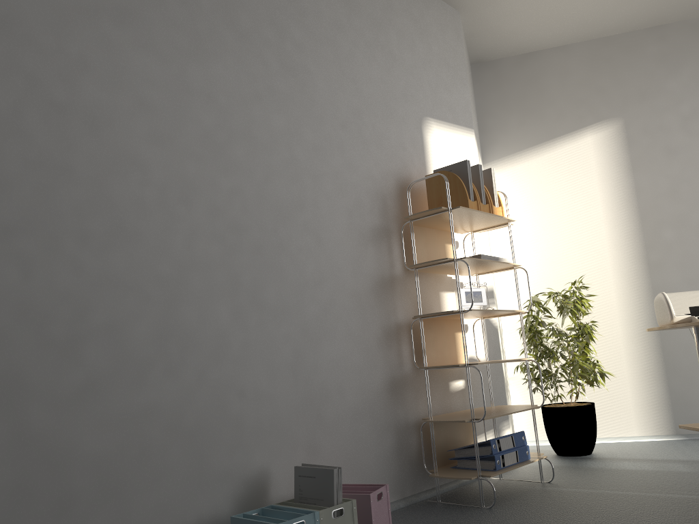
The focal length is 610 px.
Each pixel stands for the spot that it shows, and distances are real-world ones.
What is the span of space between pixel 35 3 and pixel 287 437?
1.79m

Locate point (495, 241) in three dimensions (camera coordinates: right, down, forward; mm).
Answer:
(1125, -155, 4652)

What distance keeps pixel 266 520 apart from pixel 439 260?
141 cm

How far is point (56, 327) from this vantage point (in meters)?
1.86

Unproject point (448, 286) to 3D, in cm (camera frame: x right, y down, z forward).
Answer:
(56, 14, 346)

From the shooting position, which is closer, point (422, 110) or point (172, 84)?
point (172, 84)

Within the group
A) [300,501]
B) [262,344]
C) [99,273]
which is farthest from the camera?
[262,344]

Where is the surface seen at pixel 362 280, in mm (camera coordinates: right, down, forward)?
(61, 91, 2926)

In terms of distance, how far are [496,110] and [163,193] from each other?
331 cm

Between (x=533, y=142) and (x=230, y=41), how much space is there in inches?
112

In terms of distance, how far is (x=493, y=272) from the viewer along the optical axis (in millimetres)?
3382

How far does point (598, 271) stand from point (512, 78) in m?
1.66

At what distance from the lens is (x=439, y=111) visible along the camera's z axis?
373cm

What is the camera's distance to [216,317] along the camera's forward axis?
89.8 inches

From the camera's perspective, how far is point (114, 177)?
2.08 metres

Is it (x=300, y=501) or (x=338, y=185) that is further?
(x=338, y=185)

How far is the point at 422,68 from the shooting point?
145 inches

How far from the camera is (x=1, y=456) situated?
5.54 feet

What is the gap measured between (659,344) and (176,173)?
11.6 feet

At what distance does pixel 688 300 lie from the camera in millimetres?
2794

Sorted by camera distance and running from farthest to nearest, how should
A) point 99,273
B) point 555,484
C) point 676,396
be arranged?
point 676,396 → point 555,484 → point 99,273

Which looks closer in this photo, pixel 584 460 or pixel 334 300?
pixel 334 300

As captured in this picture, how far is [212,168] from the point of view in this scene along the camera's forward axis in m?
2.39
